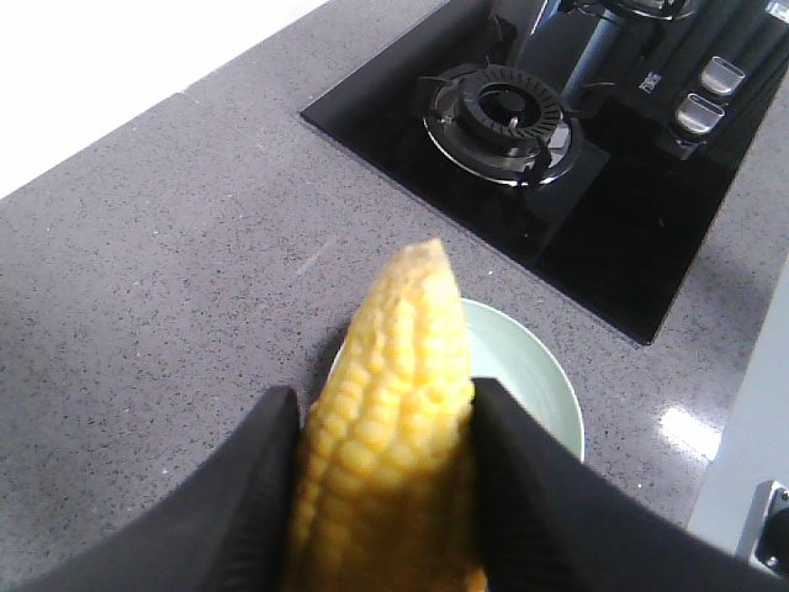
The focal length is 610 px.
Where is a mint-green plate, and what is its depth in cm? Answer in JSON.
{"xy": [508, 354], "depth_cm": 50.9}
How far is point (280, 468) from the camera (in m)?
0.10
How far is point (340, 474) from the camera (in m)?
0.10
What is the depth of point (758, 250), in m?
0.65
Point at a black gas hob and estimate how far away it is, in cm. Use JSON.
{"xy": [582, 132], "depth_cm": 68.1}
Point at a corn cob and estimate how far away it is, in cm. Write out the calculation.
Location: (382, 521)
Edges: (308, 415), (469, 415)
Apparent size = 469 − 308 = 161 px
Actual size ≈ 2.8 cm
Depth = focal length × actual size / apparent size = 610 × 2.8 / 161 = 10.6 cm
